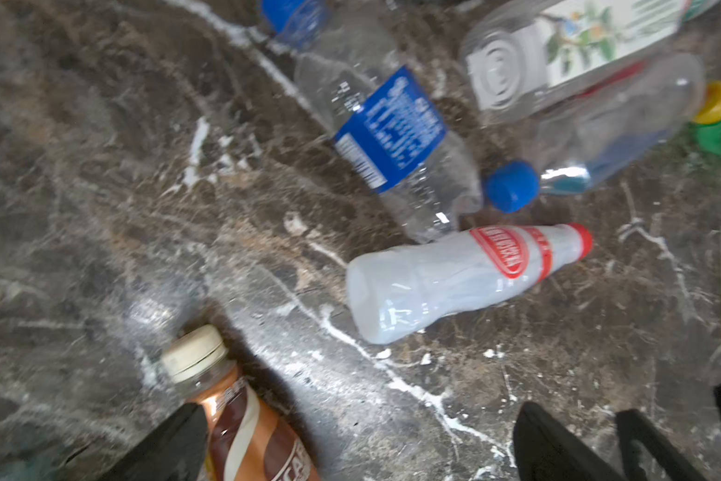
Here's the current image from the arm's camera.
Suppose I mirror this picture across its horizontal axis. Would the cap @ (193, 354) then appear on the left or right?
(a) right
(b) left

(b) left

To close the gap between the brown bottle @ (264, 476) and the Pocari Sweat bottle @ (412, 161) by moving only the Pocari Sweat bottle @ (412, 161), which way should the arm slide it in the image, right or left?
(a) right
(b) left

(b) left

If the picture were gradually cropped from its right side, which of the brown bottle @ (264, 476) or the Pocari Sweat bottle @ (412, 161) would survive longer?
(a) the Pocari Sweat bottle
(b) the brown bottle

(b) the brown bottle

